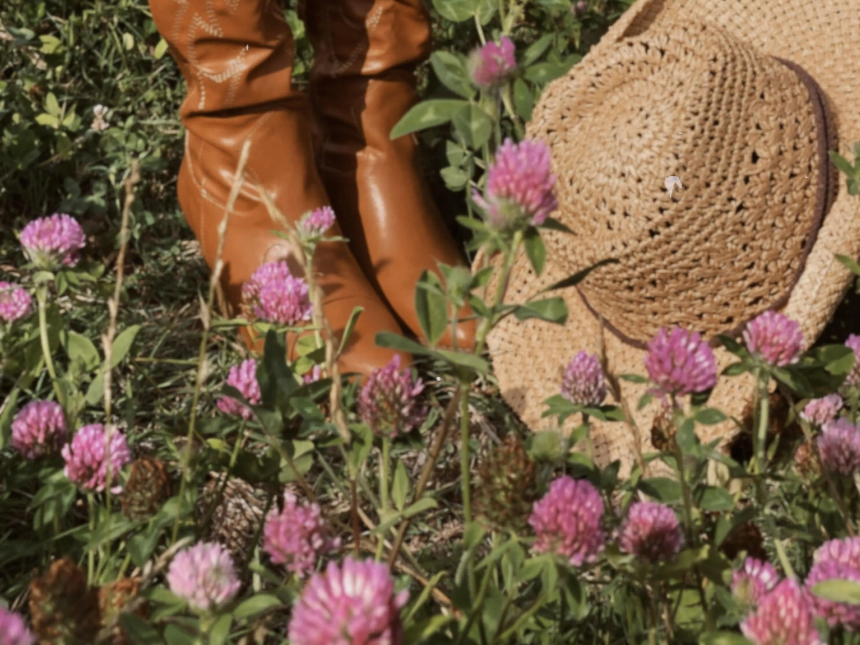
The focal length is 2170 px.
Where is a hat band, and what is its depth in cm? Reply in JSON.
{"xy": [818, 203], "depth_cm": 120.4}
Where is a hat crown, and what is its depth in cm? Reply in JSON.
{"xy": [712, 163], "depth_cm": 117.3}
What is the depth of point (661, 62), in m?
1.22
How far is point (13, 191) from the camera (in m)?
1.44
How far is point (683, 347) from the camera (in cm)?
91.6
